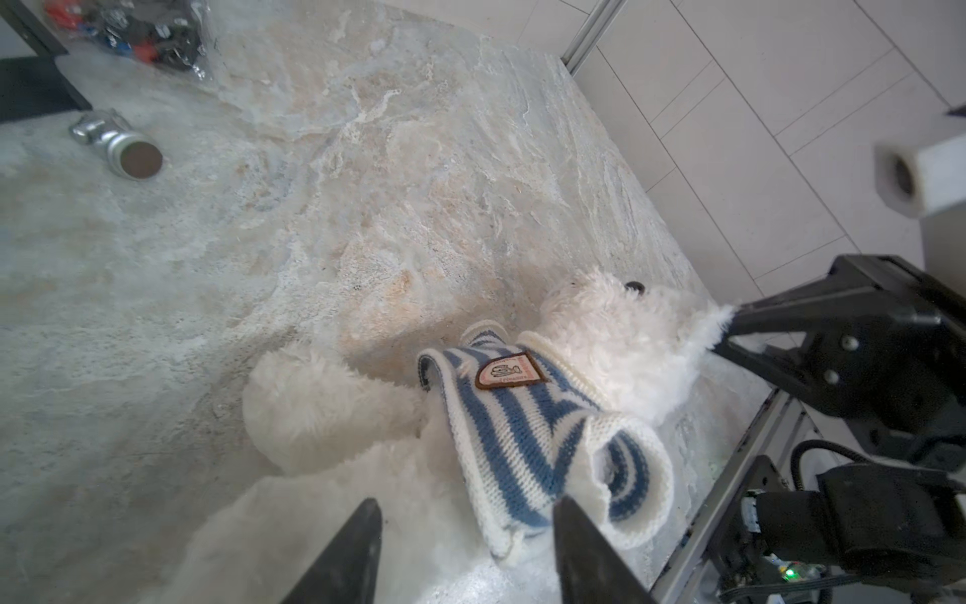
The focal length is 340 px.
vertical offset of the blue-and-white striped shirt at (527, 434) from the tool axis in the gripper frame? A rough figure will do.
You'd move 0.02m down.
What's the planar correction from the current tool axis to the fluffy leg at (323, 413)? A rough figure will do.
Move the gripper 0.07m left and 0.03m down.
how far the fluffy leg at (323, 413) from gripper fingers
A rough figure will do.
0.12m from the fingertips.
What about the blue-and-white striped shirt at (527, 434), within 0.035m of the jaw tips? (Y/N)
N
